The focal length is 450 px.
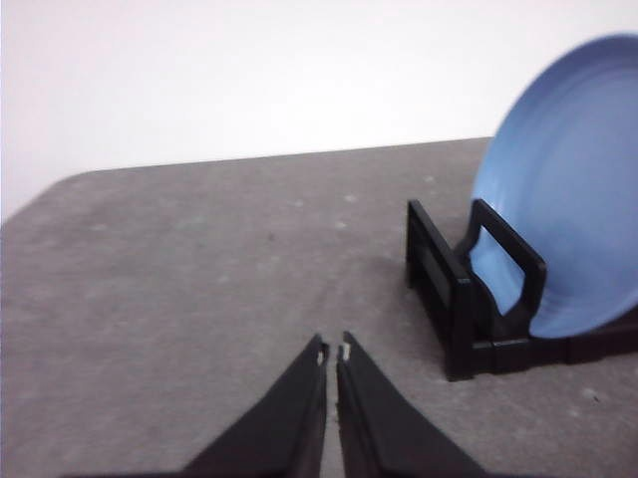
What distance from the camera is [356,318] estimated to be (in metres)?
0.36

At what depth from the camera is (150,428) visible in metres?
0.28

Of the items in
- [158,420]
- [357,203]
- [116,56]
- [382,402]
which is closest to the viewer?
[382,402]

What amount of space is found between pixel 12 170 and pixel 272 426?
32.39 inches

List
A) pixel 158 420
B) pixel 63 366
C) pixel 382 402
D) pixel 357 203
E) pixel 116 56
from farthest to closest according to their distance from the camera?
pixel 116 56, pixel 357 203, pixel 63 366, pixel 158 420, pixel 382 402

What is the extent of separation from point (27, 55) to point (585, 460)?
796mm

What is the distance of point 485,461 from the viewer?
246mm

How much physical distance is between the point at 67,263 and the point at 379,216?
1.102 feet

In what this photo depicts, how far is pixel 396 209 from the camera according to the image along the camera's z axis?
52.8cm

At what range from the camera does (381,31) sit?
0.66 meters

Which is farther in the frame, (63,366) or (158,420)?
(63,366)

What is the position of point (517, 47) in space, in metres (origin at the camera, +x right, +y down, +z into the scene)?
(0.276, -0.284, 0.677)

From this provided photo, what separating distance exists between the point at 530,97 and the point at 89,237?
0.48 m

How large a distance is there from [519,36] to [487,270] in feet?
1.56

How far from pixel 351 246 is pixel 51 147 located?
1.773ft

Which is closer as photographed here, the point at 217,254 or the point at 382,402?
the point at 382,402

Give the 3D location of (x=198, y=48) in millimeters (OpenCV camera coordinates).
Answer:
(-191, -274, 655)

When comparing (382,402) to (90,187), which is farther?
(90,187)

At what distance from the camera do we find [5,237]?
1.779 ft

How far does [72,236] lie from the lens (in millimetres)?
530

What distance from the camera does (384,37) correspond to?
661mm

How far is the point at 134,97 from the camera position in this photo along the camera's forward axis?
68.1cm

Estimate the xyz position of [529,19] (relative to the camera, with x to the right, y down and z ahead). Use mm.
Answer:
(287, -318, 660)
